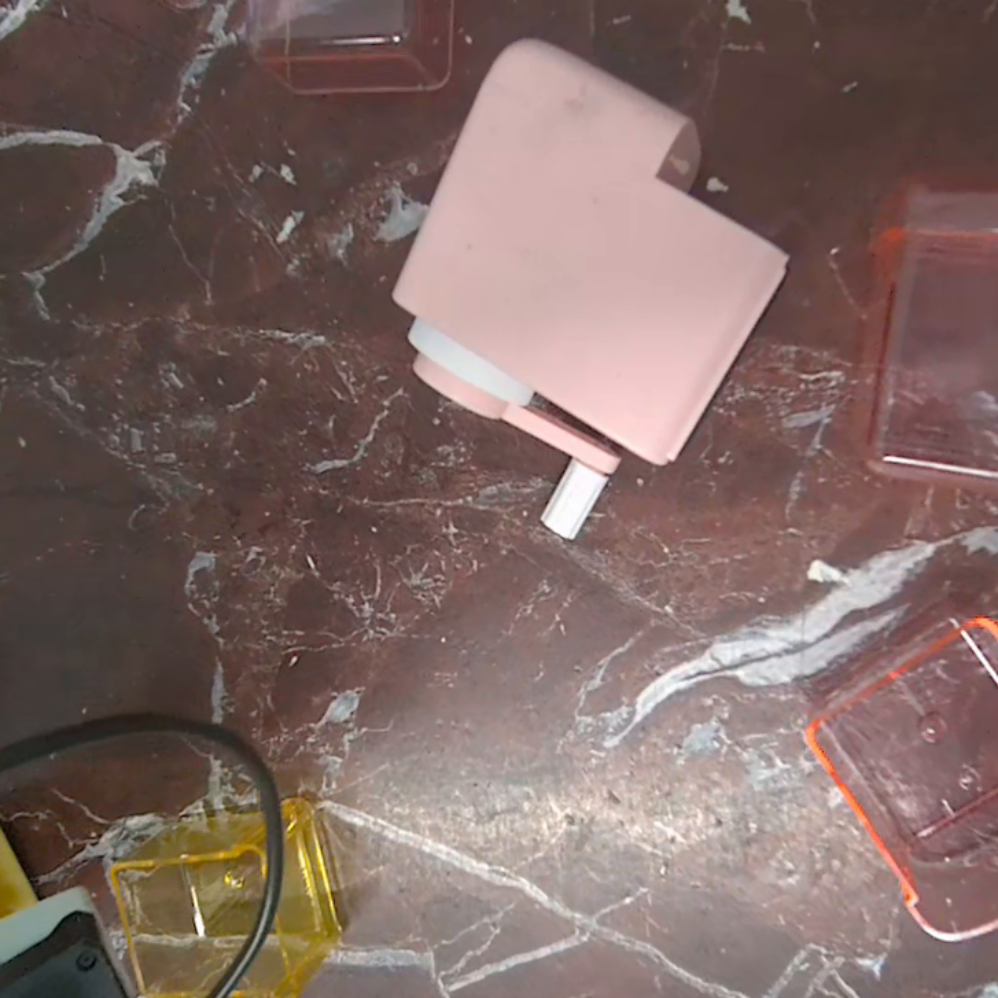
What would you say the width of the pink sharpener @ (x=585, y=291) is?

About 75 mm.

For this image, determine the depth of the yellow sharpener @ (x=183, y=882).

About 324 mm.

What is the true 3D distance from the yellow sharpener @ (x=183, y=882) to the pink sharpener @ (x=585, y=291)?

About 237 mm.

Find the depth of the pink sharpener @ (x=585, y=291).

About 204 mm.

